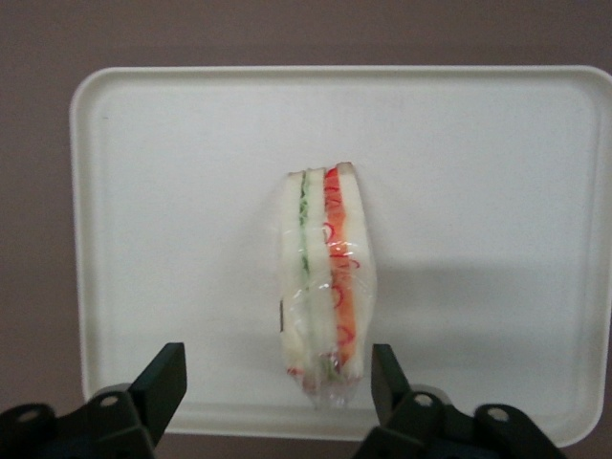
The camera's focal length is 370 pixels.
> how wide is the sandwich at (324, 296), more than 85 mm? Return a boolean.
False
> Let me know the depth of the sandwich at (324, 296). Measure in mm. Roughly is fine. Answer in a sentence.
Along the camera's viewing axis, the sandwich at (324, 296) is 186 mm out.
